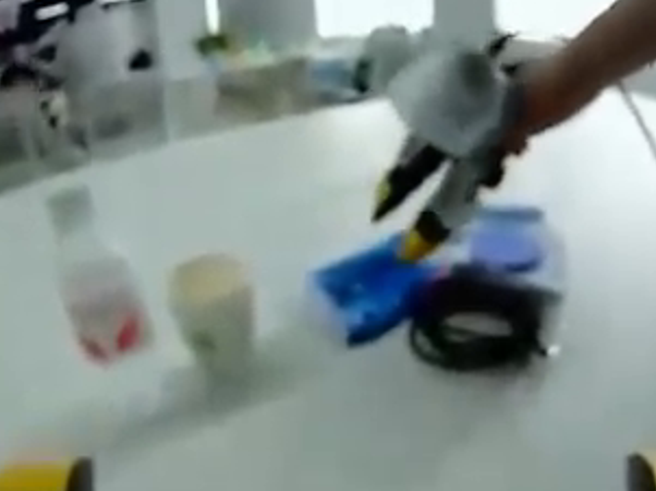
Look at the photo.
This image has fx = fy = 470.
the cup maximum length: 9.5 cm
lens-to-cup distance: 32.3 cm
